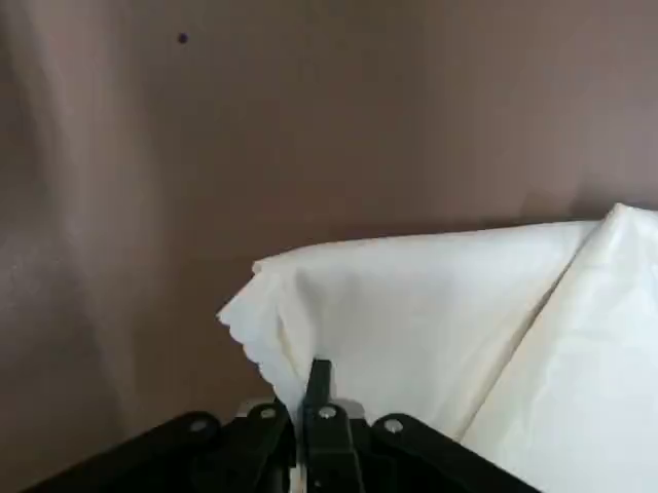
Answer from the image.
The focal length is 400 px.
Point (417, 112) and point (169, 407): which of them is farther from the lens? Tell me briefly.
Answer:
Point (417, 112) is further away.
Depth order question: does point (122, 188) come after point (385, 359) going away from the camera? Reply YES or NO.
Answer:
NO
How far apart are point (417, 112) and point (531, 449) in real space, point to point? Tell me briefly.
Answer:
About 189 millimetres, straight-line.
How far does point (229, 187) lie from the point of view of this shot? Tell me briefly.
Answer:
158 millimetres from the camera.
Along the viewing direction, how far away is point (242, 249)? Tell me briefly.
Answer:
Its depth is about 162 millimetres.
